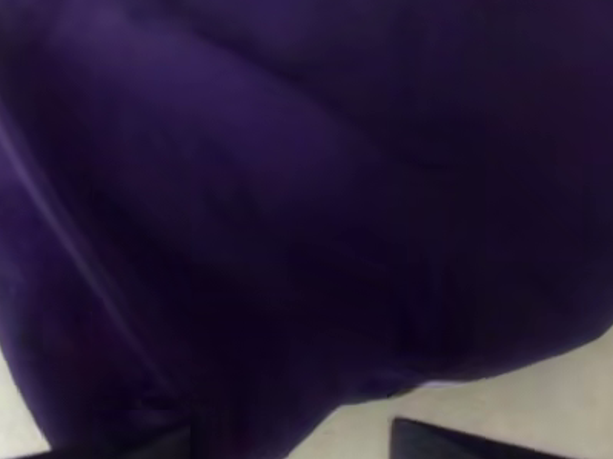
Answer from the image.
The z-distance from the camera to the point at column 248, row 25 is 180 mm.
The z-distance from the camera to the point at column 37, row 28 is 151 mm.
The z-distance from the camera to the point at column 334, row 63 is 186 mm.
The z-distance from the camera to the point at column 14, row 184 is 129 mm.
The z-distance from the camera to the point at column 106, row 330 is 121 mm.
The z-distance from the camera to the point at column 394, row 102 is 189 mm.
